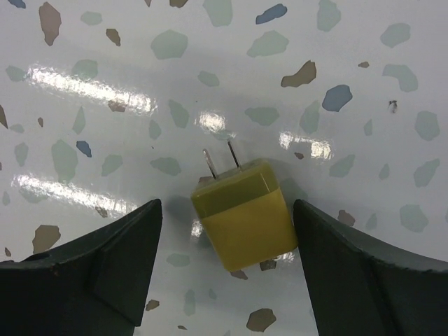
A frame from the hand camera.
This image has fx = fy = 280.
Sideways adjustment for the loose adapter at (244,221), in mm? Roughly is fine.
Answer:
right by 9 millimeters
